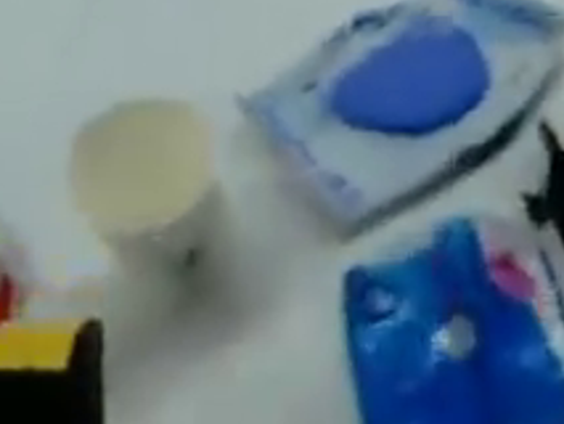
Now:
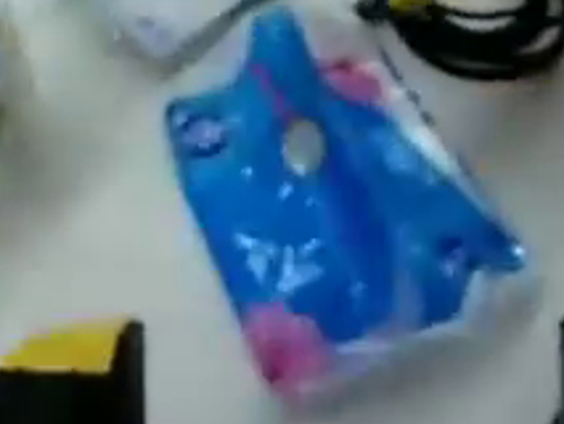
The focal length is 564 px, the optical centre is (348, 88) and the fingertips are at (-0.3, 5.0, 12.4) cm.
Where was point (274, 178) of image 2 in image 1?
[428, 355]
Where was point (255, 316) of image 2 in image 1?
out of view
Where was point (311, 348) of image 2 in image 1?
out of view
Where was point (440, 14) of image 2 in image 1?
out of view
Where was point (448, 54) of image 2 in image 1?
out of view
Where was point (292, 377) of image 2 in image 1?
out of view
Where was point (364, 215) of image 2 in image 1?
[493, 402]
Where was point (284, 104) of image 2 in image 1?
[451, 298]
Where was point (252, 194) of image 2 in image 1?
[408, 364]
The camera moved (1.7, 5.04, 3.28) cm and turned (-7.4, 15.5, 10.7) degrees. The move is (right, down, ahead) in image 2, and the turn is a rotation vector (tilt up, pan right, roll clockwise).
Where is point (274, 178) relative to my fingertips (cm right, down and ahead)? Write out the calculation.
In image 1: (428, 355)
Lens distortion: too large to triangulate
Depth ≈ 19.8 cm
Right of the camera = (x - centre x) · depth / focal length = (274 - 348) · 19.8 / 564 = -2.6 cm
Down from the camera = (y - centre y) · depth / focal length = (178 - 88) · 19.8 / 564 = 3.2 cm
Offset = (right, down, depth) - fingertips = (-2.6, 3.2, 19.8) - (-0.3, 5.0, 12.4) = (-2.3, -1.8, 7.4) cm
Would closing now pinch that exact spot? no
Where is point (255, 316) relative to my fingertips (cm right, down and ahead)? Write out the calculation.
In image 1: out of view, so can't triangulate
Depth ≈ 17.2 cm
Right of the camera ≈ -3.1 cm
Down from the camera ≈ 7.5 cm
Offset = (right, down, depth) - fingertips = (-3.1, 7.5, 17.2) - (-0.3, 5.0, 12.4) = (-2.8, 2.5, 4.8) cm
Would closing now pinch that exact spot? no
